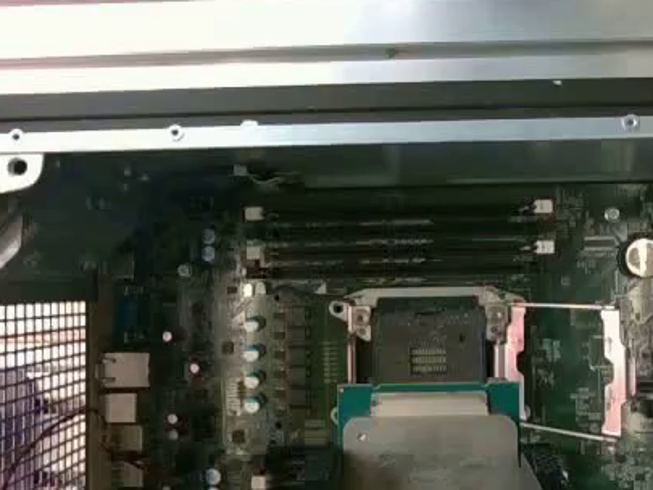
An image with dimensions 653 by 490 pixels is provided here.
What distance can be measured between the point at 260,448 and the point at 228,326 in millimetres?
66

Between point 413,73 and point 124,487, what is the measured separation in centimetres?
26.8

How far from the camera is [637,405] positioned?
318mm

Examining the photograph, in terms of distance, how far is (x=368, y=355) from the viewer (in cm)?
33.4

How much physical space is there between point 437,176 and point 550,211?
6.0 cm

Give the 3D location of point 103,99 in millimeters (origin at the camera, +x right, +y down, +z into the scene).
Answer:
(-68, -45, 203)

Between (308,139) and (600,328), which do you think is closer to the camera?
(308,139)

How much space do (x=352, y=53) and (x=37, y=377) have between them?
0.763 feet

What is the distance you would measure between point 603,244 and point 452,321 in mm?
90

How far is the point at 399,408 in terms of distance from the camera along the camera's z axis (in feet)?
0.534

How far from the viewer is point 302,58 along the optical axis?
0.374 meters

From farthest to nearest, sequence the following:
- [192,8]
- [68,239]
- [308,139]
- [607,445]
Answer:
[192,8]
[607,445]
[68,239]
[308,139]

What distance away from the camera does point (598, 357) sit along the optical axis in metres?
0.322

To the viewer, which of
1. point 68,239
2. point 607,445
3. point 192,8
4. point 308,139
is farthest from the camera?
point 192,8

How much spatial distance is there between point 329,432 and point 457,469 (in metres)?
0.187

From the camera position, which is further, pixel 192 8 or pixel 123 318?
pixel 192 8

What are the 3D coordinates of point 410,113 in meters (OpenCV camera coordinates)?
(0.025, -0.040, 0.192)

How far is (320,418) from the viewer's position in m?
0.337

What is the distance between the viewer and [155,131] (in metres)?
0.201

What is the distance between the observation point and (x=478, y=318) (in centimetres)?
32.6

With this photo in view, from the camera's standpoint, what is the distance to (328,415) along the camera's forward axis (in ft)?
1.105

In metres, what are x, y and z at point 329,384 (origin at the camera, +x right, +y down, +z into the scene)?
(0.002, 0.072, 0.336)

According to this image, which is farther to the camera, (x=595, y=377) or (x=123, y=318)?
(x=123, y=318)
